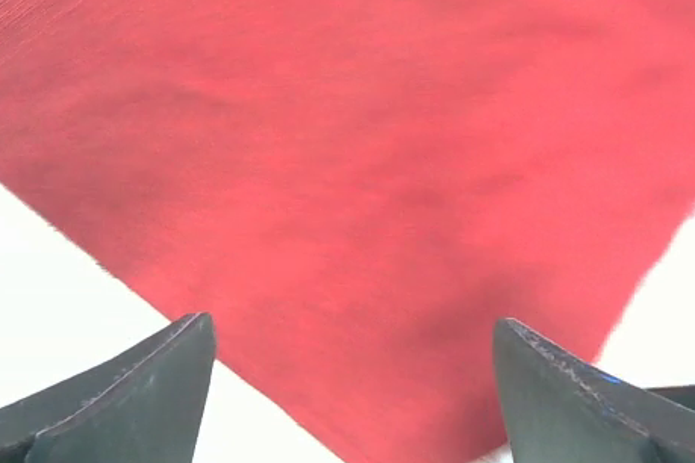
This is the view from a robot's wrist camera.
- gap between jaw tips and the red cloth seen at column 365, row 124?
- 0.168 m
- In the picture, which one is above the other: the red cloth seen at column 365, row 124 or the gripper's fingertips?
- the red cloth seen at column 365, row 124
